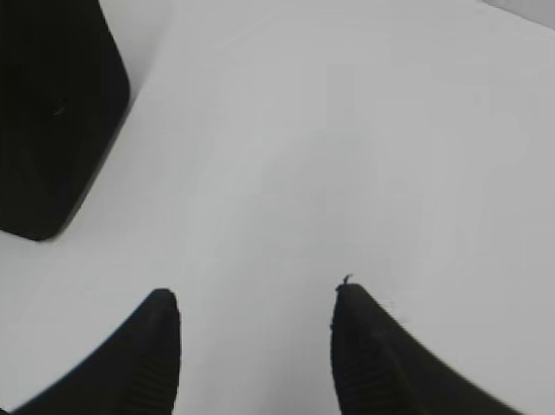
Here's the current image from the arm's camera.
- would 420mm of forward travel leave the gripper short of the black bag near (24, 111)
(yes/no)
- No.
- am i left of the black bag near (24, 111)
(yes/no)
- No.
